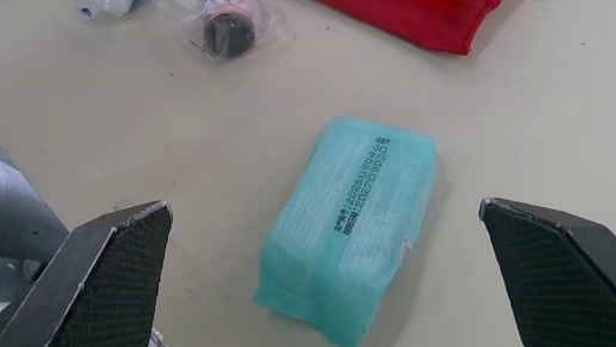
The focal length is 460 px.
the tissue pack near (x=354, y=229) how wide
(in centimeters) That'd be about 4.6 cm.
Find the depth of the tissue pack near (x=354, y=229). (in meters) 0.159 m, roughly.
